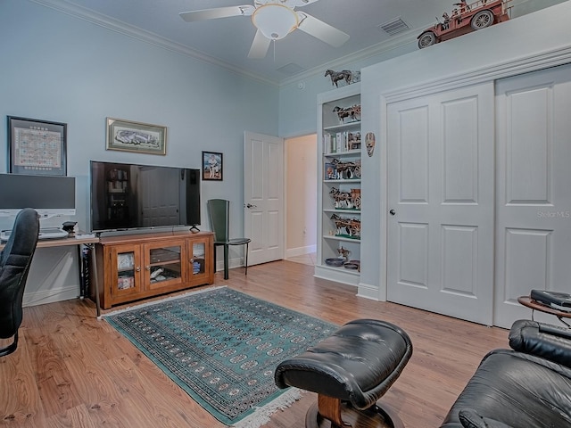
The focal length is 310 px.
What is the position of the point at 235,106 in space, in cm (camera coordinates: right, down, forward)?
(-75, -163, 473)

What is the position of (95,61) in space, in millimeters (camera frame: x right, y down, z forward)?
(-2053, -1657, 3385)

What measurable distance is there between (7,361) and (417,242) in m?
3.32

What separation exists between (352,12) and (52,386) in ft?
13.1

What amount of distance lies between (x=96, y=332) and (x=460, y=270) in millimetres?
3105

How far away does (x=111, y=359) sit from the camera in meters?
2.07

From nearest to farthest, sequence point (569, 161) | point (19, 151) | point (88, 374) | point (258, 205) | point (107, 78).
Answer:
1. point (88, 374)
2. point (569, 161)
3. point (19, 151)
4. point (107, 78)
5. point (258, 205)

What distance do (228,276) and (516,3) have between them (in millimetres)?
4318

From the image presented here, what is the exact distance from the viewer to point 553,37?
7.52ft

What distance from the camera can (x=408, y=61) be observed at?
10.0ft

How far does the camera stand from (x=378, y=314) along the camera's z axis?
2.89 meters

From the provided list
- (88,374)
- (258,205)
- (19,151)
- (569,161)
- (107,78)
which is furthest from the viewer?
(258,205)

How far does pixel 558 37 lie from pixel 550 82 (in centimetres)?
31

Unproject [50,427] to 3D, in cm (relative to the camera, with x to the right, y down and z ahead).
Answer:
(-109, 99, 145)

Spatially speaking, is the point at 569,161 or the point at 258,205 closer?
the point at 569,161

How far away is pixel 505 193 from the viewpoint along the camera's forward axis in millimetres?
2559

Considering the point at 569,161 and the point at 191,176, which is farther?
the point at 191,176

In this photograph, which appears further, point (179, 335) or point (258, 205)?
point (258, 205)

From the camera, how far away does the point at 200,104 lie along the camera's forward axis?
4309 millimetres

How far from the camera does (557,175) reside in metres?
2.33

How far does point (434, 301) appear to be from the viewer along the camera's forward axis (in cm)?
293

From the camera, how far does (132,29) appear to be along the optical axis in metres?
3.57

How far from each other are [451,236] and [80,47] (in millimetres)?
4165
